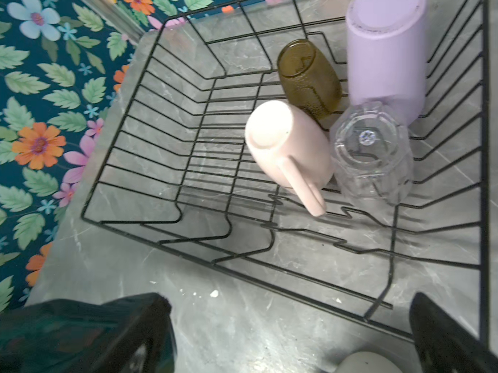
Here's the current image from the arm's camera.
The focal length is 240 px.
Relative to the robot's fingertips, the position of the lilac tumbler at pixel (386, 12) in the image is higher.
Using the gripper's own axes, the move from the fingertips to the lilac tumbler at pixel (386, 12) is 81 mm right, 102 mm up and 158 mm forward.
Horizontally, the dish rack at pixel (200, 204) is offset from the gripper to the left.
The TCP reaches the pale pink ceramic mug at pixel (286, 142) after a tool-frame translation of 4 mm right, 5 mm up and 146 mm forward.
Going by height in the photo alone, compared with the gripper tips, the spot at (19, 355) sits lower.
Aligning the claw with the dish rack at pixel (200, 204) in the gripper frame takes 140 mm left and 152 mm down.
